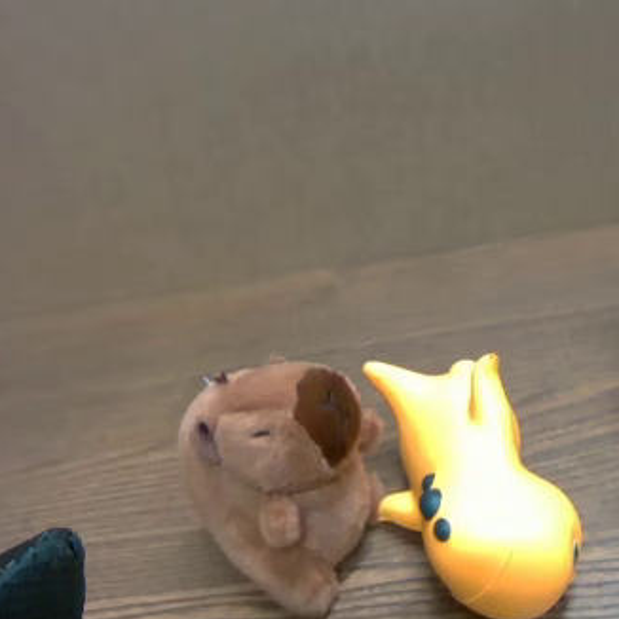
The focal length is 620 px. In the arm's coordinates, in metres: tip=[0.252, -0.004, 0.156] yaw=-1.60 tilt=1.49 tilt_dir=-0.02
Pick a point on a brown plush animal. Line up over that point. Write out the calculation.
Brown plush animal: at (280, 433)
Where the gripper would land: below the image
Gap right in the image ≈ -0.056 m
Gap up in the image ≈ 0.128 m
Image right, in the arm's axes = (cos(yaw), sin(yaw)) = (cos(-1.60), sin(-1.60)) = (-0.029, -1.000)
Image up, in the arm's axes = (-sin(yaw), cos(yaw)) = (1.000, -0.029)
Move = gap right × image right + gap up × image up = -0.056 × (-0.029, -1.000) + 0.128 × (1.000, -0.029) = (0.130, 0.052) m
New position = tip + move = (0.252, -0.004) + (0.130, 0.052) = (0.382, 0.048) m
Length of the move = √(0.130² + 0.052²) = 0.140 m
Lined up before the move (within 0.02 m)? 0.140 ≥ 0.02, so no
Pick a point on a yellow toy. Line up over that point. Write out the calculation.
Yellow toy: at (494, 515)
Where the gripper would land: below the image
Gap right in the image ≈ 0.025 m
Gap up in the image ≈ 0.106 m
Image right, in the arm's axes = (cos(yaw), sin(yaw)) = (cos(-1.60), sin(-1.60)) = (-0.029, -1.000)
Image up, in the arm's axes = (-sin(yaw), cos(yaw)) = (1.000, -0.029)
Move = gap right × image right + gap up × image up = 0.025 × (-0.029, -1.000) + 0.106 × (1.000, -0.029) = (0.105, -0.028) m
New position = tip + move = (0.252, -0.004) + (0.105, -0.028) = (0.357, -0.032) m
Length of the move = √(0.105² + (-0.028)²) = 0.109 m
Lined up before the move (within 0.02 m)? 0.109 ≥ 0.02, so no
